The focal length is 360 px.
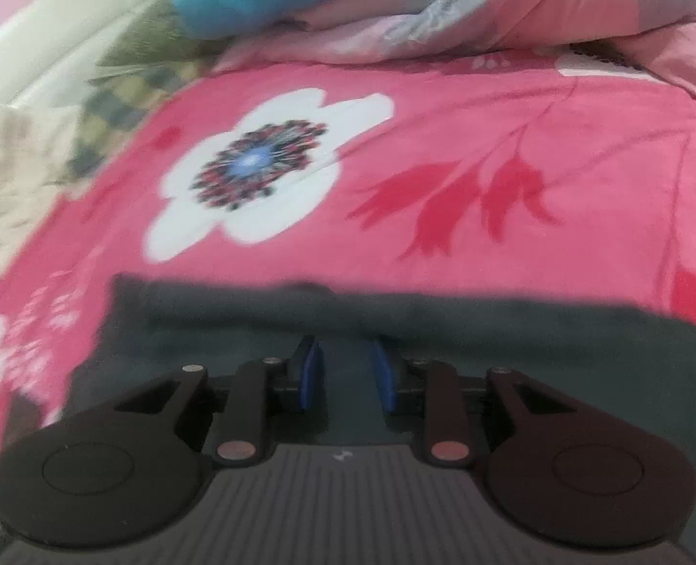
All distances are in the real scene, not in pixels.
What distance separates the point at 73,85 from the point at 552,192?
88.4 cm

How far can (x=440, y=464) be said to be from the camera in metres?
0.056

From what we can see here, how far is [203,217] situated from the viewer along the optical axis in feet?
0.963

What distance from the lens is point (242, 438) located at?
62mm

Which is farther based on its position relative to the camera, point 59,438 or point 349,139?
point 349,139

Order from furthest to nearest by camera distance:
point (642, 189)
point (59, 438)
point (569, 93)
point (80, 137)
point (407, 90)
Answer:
point (80, 137)
point (407, 90)
point (569, 93)
point (642, 189)
point (59, 438)

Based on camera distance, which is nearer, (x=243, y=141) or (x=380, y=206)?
(x=380, y=206)

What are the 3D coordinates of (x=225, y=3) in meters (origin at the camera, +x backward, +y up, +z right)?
(-0.367, 0.379, -0.167)

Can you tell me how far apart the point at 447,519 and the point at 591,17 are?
384mm

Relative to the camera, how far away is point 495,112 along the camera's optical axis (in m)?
0.257

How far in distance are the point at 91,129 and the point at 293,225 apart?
54.8 cm

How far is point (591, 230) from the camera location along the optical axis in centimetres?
17.6

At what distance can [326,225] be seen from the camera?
9.56 inches

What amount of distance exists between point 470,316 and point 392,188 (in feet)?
0.437

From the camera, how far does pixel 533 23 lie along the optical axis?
0.240 metres

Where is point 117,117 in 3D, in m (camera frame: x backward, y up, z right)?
(-0.508, 0.292, -0.416)

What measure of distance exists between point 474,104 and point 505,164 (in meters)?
0.081

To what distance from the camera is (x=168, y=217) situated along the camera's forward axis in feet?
1.034

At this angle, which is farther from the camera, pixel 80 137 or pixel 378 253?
pixel 80 137

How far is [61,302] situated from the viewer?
0.298 meters

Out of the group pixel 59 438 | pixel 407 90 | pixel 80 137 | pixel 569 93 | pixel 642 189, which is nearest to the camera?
pixel 59 438

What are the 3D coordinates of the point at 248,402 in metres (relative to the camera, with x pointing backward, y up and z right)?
(-0.075, -0.027, -0.022)

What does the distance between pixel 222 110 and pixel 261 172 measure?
194 mm
